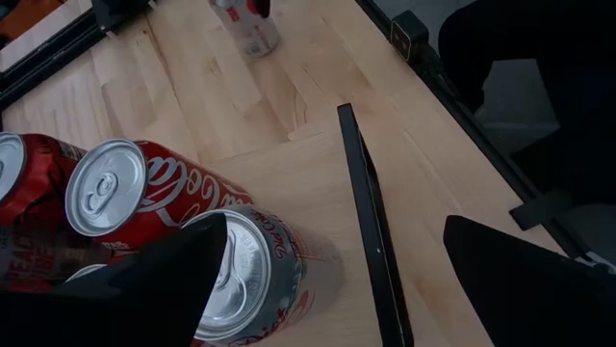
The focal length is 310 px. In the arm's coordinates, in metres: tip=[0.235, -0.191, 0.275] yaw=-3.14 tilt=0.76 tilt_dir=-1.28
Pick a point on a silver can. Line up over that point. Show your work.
Silver can: pixel (279, 280)
Spot straight below the gripper: (368, 261)
Gap right in the picture ≈ -0.028 m
Gap up in the picture ≈ -0.016 m
Picture right, in the arm's axes = (cos(yaw), sin(yaw)) = (cos(-3.14), sin(-3.14)) = (-1.000, -0.002)
Picture up, in the arm's axes = (-sin(yaw), cos(yaw)) = (0.002, -1.000)
Move = gap right × picture right + gap up × picture up = -0.028 × (-1.000, -0.002) + (-0.016) × (0.002, -1.000) = (0.028, 0.016) m
Goal = tip + move = (0.235, -0.191) + (0.028, 0.016) = (0.263, -0.175) m
Length of the move = √(0.028² + 0.016²) = 0.032 m
Lined up before moving (within 0.02 m)? 0.032 ≥ 0.02, so no
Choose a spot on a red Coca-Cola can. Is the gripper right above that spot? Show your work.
Red Coca-Cola can: pixel (39, 159)
Spot straight below the gripper: (368, 261)
Gap right in the picture ≈ -0.197 m
Gap up in the picture ≈ 0.060 m
Picture right, in the arm's axes = (cos(yaw), sin(yaw)) = (cos(-3.14), sin(-3.14)) = (-1.000, -0.002)
Picture up, in the arm's axes = (-sin(yaw), cos(yaw)) = (0.002, -1.000)
Move = gap right × picture right + gap up × picture up = -0.197 × (-1.000, -0.002) + 0.060 × (0.002, -1.000) = (0.197, -0.060) m
Goal = tip + move = (0.235, -0.191) + (0.197, -0.060) = (0.432, -0.251) m
Length of the move = √(0.197² + (-0.060)²) = 0.206 m
Lined up (within 0.02 m)? 0.206 ≥ 0.02, so no
